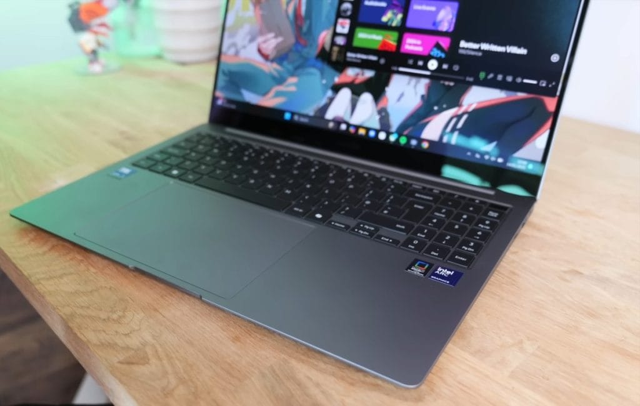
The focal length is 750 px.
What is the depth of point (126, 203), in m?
0.598
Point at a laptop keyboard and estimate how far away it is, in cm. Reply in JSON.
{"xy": [335, 195], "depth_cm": 60.7}
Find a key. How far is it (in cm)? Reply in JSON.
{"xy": [243, 193], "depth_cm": 61.0}
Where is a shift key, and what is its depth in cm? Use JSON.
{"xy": [387, 222], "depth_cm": 56.6}
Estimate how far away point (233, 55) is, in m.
0.731
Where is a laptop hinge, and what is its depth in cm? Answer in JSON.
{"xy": [362, 161], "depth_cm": 66.5}
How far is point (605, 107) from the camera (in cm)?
76.8
